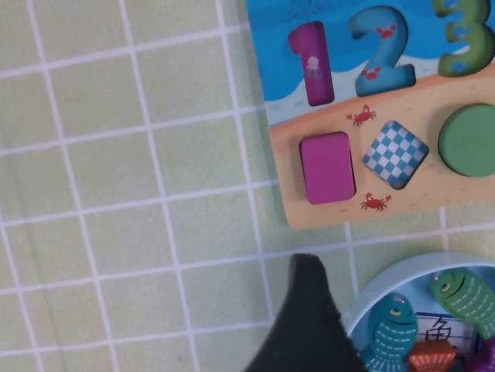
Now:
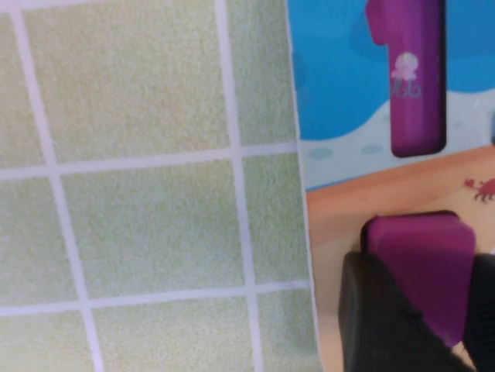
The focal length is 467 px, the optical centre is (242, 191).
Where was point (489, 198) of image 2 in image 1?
[361, 123]
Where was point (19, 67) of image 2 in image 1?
[133, 77]
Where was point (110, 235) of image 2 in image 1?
[176, 160]
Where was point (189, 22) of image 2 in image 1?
[211, 51]
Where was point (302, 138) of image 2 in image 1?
[265, 100]
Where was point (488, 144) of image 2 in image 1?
[355, 95]
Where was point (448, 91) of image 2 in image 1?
[332, 72]
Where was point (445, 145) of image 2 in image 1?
[334, 98]
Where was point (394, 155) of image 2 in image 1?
[310, 105]
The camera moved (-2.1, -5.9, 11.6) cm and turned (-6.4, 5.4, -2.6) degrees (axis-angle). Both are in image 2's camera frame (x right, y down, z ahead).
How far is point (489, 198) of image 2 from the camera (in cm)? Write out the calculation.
Match in image 1: (361, 123)
Lens distortion: small
Corrected for the turn = (361, 123) rotated by (6.4, -5.4, 2.6) degrees = (321, 75)
Shift in x = 321 − 489 = -168 px
Pixels from centre = 321 − 242 = 79 px
Depth = (focal length × move right − pixels from centre × move ahead) / shift = (467 × (-2.1) − 79 × 11.6) / (-168) = (-980.7 − 916.4) / (-168) = -1897.1 / (-168) = 11.3 cm
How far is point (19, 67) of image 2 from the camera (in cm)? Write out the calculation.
Match in image 1: (133, 77)
Lens distortion: small
Corrected for the turn = (133, 77) rotated by (6.4, -5.4, 2.6) degrees = (87, 10)
Shift in x = 87 − 19 = 68 px
Pixels from centre = 87 − 242 = -155 px
Depth = (focal length × move right − pixels from centre × move ahead) / shift = (467 × (-2.1) − (-155) × 11.6) / 68 = (-980.7 − (-1798)) / 68 = 817.3 / 68 = 12.0 cm
